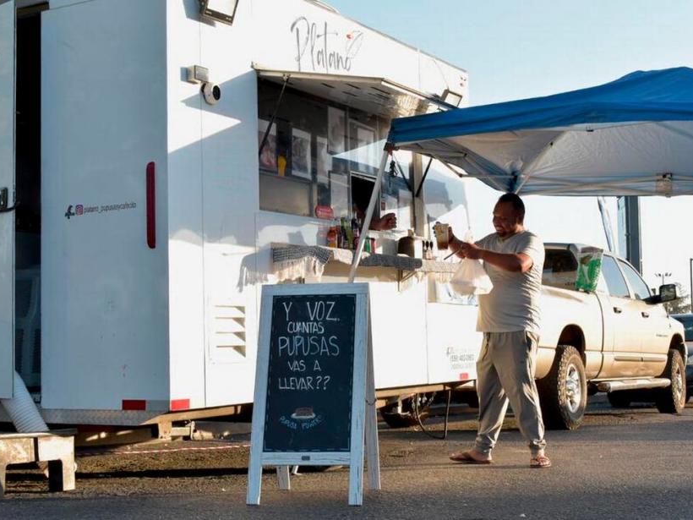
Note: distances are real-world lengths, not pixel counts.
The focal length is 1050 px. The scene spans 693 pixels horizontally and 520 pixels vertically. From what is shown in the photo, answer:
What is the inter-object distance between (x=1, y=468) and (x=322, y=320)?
6.84 feet

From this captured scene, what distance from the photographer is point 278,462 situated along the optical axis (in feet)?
19.7

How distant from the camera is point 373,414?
248 inches

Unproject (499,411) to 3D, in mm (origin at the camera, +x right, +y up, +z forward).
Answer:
(1083, -1068, 7387)

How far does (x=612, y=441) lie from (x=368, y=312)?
156 inches

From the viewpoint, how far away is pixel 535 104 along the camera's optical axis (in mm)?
7050

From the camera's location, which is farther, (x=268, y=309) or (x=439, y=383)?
(x=439, y=383)

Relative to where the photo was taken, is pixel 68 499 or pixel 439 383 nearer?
pixel 68 499

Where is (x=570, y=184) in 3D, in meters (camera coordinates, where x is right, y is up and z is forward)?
(2.14, 0.72, 10.01)

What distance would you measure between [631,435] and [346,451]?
15.7ft

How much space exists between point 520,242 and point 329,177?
4.82ft

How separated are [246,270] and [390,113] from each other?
229 cm

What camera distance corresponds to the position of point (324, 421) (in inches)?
238

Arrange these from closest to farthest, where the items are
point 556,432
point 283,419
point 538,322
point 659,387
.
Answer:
point 283,419 < point 538,322 < point 556,432 < point 659,387

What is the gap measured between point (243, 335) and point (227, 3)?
6.88 ft

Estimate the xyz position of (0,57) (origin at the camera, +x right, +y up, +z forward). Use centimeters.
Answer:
(-222, 130, 674)

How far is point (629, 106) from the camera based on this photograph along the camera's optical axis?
6.70 m

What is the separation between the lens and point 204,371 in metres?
6.26

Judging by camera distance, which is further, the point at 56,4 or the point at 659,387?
the point at 659,387

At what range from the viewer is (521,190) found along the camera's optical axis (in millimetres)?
9965

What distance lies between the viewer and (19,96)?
827 cm

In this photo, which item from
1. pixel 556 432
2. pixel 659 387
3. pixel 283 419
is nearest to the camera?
pixel 283 419

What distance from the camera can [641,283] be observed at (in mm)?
12732
